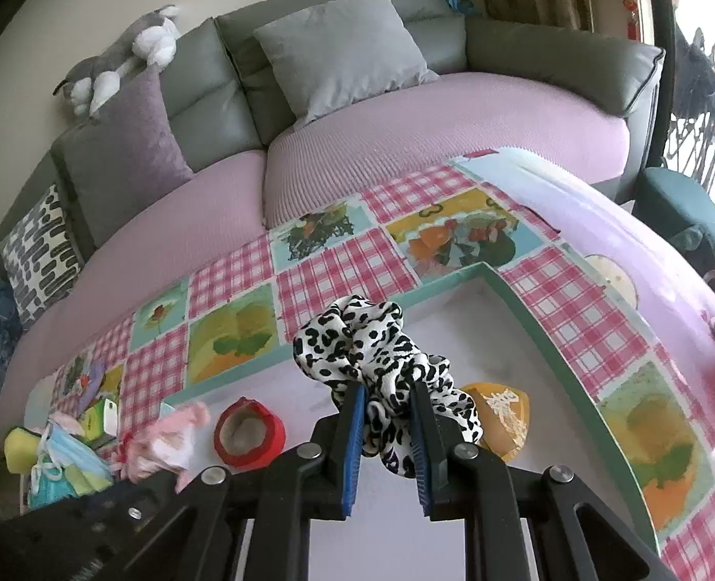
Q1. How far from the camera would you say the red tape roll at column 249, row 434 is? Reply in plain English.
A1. Looking through the camera, the red tape roll at column 249, row 434 is about 21.1 centimetres away.

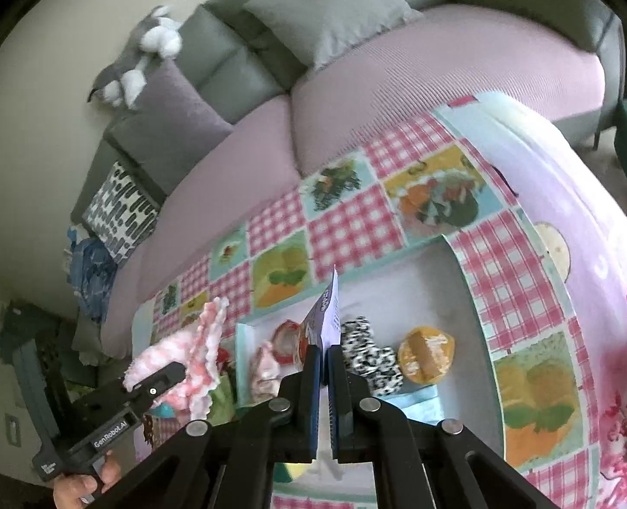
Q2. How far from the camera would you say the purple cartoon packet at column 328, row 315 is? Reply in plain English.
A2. Looking through the camera, the purple cartoon packet at column 328, row 315 is about 13.1 centimetres away.

